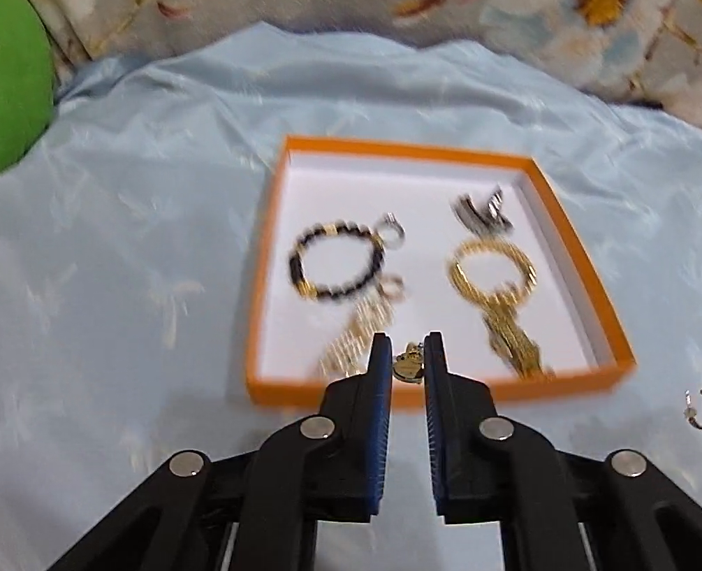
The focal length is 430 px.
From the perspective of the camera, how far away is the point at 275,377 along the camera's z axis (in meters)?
0.218

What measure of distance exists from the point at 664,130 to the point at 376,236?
41.1 centimetres

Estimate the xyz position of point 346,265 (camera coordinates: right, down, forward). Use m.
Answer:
(-0.003, -0.013, 0.273)

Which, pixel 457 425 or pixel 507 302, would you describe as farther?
pixel 507 302

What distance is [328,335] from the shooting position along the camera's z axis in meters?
0.239

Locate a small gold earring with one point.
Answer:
(408, 365)

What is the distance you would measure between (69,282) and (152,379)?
9.7cm

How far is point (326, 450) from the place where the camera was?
7.9 centimetres

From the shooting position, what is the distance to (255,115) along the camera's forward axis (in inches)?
13.98

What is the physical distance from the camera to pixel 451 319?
0.831 ft

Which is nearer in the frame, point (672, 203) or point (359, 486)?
point (359, 486)

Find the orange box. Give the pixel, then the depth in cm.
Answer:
[577,259], 26.4 cm

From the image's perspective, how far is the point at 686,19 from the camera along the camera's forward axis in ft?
1.010

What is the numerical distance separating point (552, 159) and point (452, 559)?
1.108ft

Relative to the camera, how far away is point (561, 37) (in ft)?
1.201

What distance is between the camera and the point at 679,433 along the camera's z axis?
0.198 metres

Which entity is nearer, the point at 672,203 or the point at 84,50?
the point at 672,203

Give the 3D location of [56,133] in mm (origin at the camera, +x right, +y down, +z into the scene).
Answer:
(-289, -131, 323)

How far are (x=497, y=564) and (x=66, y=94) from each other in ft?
1.905
